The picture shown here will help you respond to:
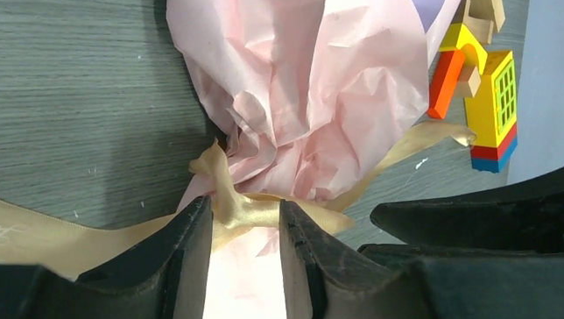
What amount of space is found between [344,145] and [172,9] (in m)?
0.12

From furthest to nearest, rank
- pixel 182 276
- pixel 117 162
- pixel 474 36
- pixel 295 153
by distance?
pixel 474 36 > pixel 295 153 > pixel 117 162 > pixel 182 276

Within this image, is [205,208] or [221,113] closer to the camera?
[205,208]

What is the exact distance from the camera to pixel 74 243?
0.18 metres

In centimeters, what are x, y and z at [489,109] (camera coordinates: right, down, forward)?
(23.7, -5.8, 45.3)

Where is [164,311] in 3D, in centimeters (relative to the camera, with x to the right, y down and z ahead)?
(-2.3, 2.9, 7.0)

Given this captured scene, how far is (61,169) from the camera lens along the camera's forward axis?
17.2 centimetres

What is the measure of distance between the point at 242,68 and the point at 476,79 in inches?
13.16

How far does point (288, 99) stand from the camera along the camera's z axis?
0.652ft

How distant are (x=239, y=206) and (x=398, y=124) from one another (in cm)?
11.8

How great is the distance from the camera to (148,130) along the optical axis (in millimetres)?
200

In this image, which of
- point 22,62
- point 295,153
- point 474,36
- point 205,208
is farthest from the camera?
point 474,36

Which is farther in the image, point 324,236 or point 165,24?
point 165,24

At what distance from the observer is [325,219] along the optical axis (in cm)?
19.6

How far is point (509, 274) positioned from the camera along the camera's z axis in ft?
0.12

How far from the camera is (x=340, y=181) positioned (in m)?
0.22

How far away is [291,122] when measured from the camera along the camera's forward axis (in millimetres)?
199

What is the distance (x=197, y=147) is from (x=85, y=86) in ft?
0.23

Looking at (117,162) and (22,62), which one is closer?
(22,62)

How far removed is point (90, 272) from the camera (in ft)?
0.25

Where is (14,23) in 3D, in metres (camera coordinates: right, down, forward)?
(-0.114, -0.058, 0.151)

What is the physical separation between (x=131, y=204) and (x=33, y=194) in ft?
0.16

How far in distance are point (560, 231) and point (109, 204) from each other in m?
0.22
